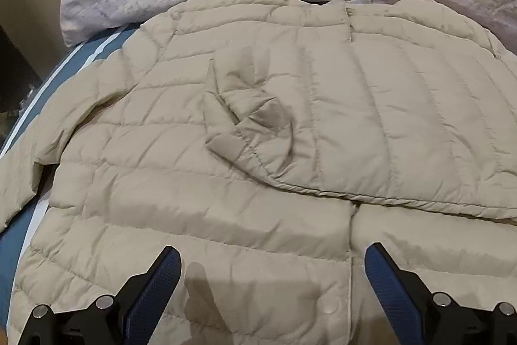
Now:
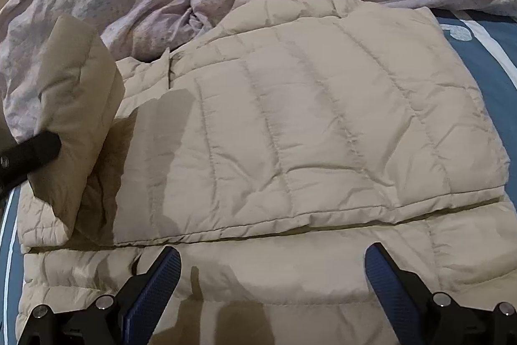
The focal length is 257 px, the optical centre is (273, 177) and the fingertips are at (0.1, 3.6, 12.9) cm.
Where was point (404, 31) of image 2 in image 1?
out of view
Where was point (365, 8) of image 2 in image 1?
[510, 56]
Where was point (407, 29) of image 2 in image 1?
out of view
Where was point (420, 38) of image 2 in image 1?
out of view
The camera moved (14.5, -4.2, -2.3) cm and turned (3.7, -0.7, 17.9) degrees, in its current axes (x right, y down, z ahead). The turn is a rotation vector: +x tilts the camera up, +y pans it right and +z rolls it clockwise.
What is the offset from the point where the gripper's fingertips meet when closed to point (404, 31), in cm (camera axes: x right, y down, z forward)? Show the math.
In image 1: out of view, so can't triangulate
Estimated depth ≈ 15.9 cm
Right of the camera ≈ 10.3 cm
Down from the camera ≈ -11.5 cm
From the fingertips = (right, down, depth) - fingertips = (10.3, -11.5, 15.9) - (0.1, 3.6, 12.9) = (10.2, -15.1, 3.0) cm
Is that point where the fingertips would close? no
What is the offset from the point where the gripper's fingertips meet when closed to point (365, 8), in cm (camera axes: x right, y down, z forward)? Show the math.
In image 1: (510, 56)
Lens distortion: too large to triangulate
Estimated depth ≈ 22.1 cm
Right of the camera ≈ 9.9 cm
Down from the camera ≈ -18.2 cm
From the fingertips = (right, down, depth) - fingertips = (9.9, -18.2, 22.1) - (0.1, 3.6, 12.9) = (9.8, -21.8, 9.2) cm
Is that point where the fingertips would close? no
